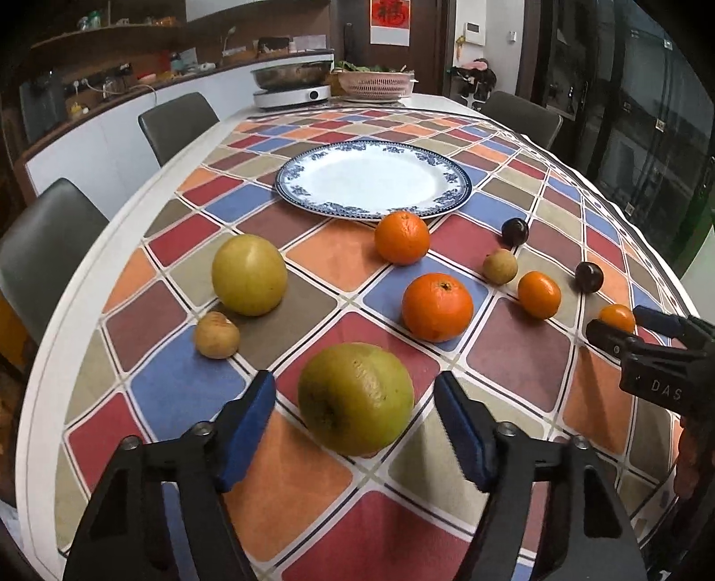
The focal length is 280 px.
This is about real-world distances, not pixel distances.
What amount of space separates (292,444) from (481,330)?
0.129 metres

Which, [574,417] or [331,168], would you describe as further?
[331,168]

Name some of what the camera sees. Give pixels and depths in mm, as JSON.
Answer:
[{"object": "pink basket", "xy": [375, 83], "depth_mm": 584}, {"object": "metal pan", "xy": [292, 76], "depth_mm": 561}, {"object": "green pear", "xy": [355, 398], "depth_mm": 92}, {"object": "blue-rimmed white plate", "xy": [372, 179], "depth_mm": 282}, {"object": "yellow pear", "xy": [249, 275], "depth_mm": 143}]

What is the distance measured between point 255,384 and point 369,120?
1.909 feet

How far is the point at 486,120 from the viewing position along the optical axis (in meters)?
0.623

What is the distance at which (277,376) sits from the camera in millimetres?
142

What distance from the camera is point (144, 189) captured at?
0.336 meters

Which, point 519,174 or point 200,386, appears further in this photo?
point 519,174

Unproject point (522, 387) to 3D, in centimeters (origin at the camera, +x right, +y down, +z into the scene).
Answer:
(9.8, 4.9, 13.4)

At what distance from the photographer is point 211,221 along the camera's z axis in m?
0.246

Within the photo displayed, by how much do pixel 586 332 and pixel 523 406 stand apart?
0.279ft

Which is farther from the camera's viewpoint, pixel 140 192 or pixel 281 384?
pixel 140 192

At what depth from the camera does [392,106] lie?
2.093 ft

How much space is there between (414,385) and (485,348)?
0.052m

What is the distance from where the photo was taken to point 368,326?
0.536ft

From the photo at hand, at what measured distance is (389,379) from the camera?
0.323 ft

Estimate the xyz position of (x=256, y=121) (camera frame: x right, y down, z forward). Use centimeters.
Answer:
(-25.0, -46.5, 55.6)

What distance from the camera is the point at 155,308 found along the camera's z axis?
173 mm
